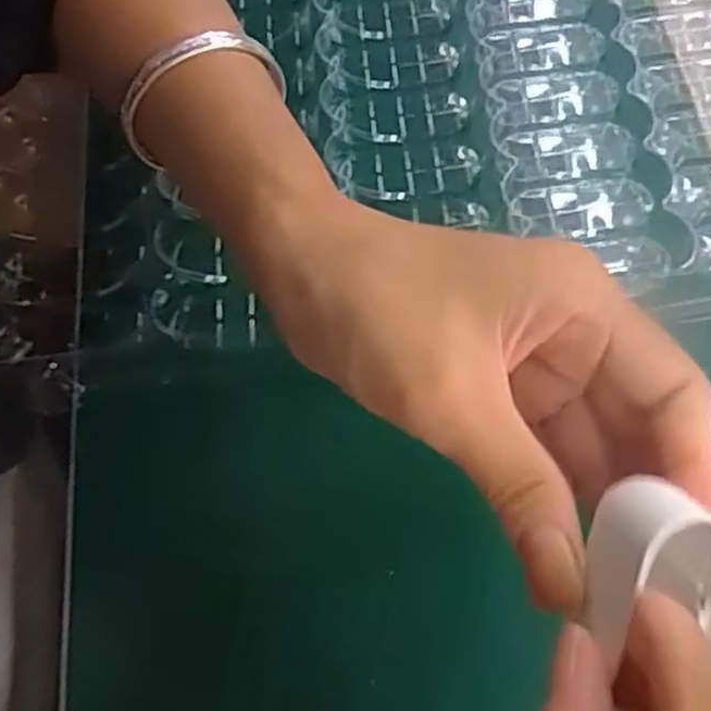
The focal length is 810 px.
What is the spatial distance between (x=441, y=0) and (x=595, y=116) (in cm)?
10.5

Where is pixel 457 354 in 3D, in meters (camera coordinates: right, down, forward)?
(0.025, -0.001, 0.197)

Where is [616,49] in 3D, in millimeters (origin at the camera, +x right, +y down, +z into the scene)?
(134, -156, 381)

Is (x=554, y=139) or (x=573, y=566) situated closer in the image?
(x=573, y=566)

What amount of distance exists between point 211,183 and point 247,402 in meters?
0.117

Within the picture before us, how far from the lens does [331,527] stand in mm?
338

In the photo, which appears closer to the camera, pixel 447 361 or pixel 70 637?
pixel 447 361

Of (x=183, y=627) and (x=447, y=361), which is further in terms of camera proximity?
(x=183, y=627)

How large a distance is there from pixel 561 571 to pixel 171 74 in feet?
0.642

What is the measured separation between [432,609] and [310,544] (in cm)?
5.3

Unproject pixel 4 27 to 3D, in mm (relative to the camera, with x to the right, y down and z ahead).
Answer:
(-125, -118, 287)

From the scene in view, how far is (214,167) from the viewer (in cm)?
25.4

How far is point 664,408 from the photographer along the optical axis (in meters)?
0.207

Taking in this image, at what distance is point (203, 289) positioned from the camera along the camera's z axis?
36.1 cm

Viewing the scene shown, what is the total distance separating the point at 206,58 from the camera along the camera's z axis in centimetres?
26.9

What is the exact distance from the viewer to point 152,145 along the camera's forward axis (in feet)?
0.945

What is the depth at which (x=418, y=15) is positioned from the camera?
40.1 cm

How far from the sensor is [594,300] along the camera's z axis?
0.203m

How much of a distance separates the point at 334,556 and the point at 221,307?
0.371 feet

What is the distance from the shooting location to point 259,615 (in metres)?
0.337

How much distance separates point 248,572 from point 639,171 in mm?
242
